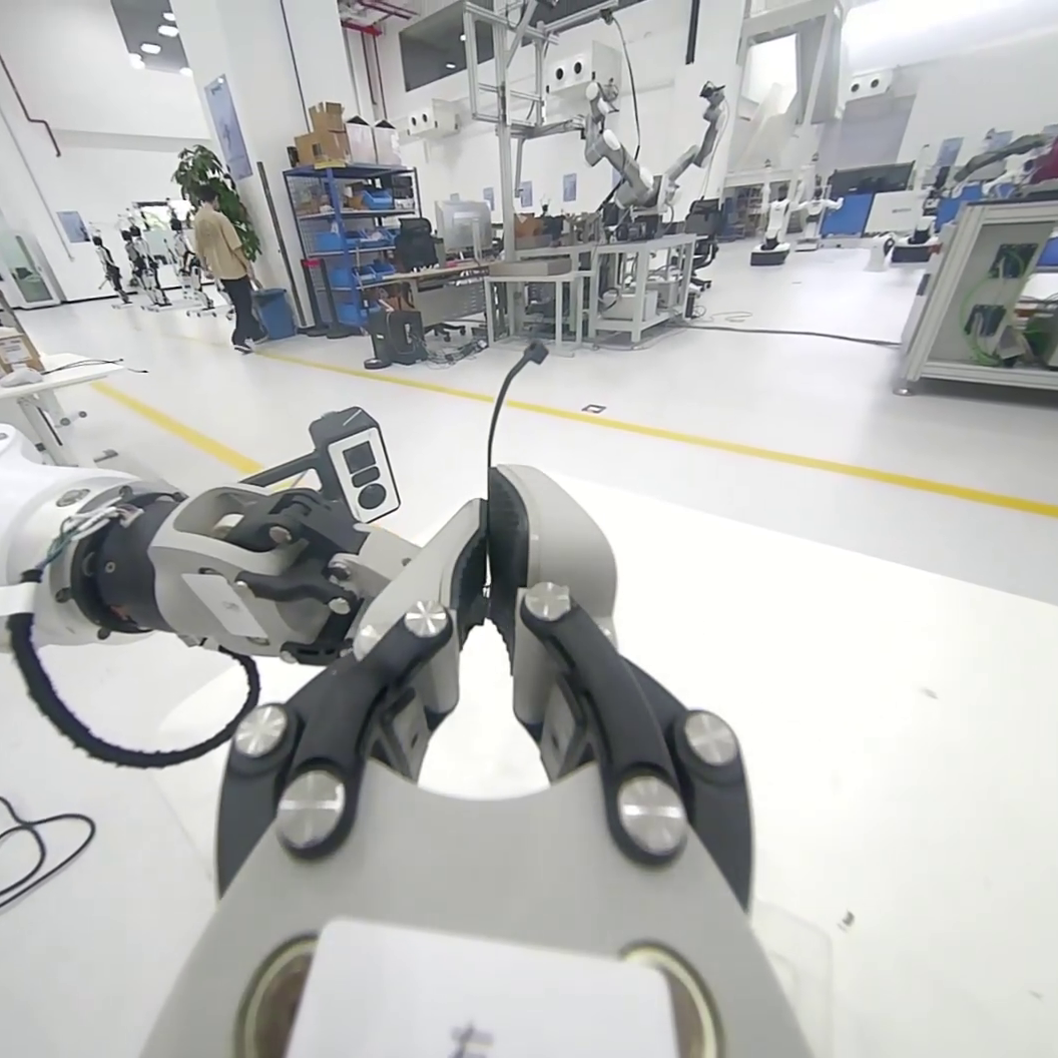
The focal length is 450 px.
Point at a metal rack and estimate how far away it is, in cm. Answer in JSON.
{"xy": [333, 262], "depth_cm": 473.9}
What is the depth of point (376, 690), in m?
0.07
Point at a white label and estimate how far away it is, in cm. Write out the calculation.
Pixel: (382, 990)
Edges: (306, 988), (666, 988)
Apparent size = 666 - 306 = 360 px
True size ≈ 3.6 cm
Depth = focal length × true size / apparent size = 450 × 3.6 / 360 = 4.5 cm
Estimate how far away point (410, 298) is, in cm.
404.6
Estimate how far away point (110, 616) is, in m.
0.18
